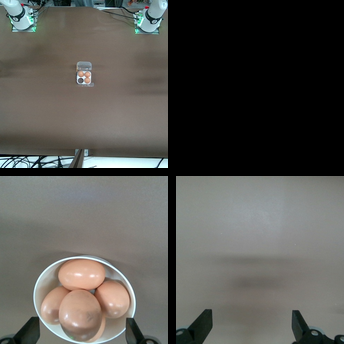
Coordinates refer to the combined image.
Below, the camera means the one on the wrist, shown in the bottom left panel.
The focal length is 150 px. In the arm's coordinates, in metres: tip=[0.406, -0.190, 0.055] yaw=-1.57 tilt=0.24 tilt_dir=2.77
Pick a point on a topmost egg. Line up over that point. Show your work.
Topmost egg: at (80, 314)
Spot straight below the gripper: (83, 321)
Error right in the image ~ -0.002 m
Error up in the image ~ 0.018 m
Image right, in the arm's axes = (cos(yaw), sin(yaw)) = (cos(-1.57), sin(-1.57)) = (0.001, -1.000)
Image up, in the arm's axes = (-sin(yaw), cos(yaw)) = (1.000, 0.001)
Move = error right * image right + error up * image up = -0.002 * (0.001, -1.000) + 0.018 * (1.000, 0.001) = (0.018, 0.002) m
Target = tip + move = (0.406, -0.190) + (0.018, 0.002) = (0.424, -0.188) m
Distance to move = sqrt(0.018**2 + 0.002**2) = 0.018 m
Lined up to begin with (within 0.02 m)? 0.018 < 0.02, so yes
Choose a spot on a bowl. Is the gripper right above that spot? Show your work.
Bowl: at (42, 289)
Spot straight below the gripper: (83, 321)
Error right in the image ~ -0.054 m
Error up in the image ~ 0.023 m
Image right, in the arm's axes = (cos(yaw), sin(yaw)) = (cos(-1.57), sin(-1.57)) = (0.001, -1.000)
Image up, in the arm's axes = (-sin(yaw), cos(yaw)) = (1.000, 0.001)
Move = error right * image right + error up * image up = -0.054 * (0.001, -1.000) + 0.023 * (1.000, 0.001) = (0.023, 0.054) m
Target = tip + move = (0.406, -0.190) + (0.023, 0.054) = (0.429, -0.136) m
Distance to move = sqrt(0.023**2 + 0.054**2) = 0.059 m
Lined up (within 0.02 m)? 0.059 >= 0.02, so no
